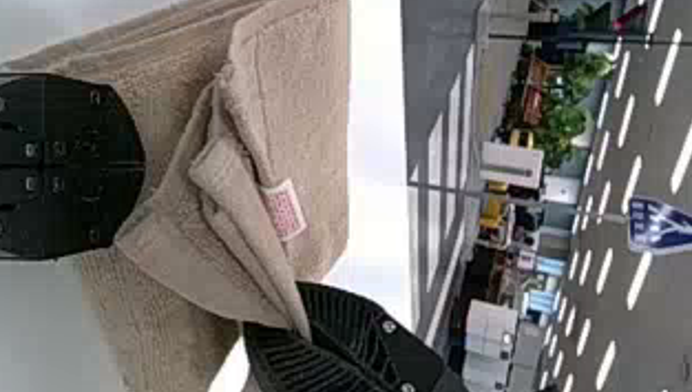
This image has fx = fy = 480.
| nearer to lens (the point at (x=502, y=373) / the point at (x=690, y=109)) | The point at (x=690, y=109). |
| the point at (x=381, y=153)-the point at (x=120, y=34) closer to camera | The point at (x=120, y=34). |
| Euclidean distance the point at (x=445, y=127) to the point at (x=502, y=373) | 5.33m. |
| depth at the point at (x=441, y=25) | 4.41m. |
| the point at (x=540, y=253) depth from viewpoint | 9.26m. |
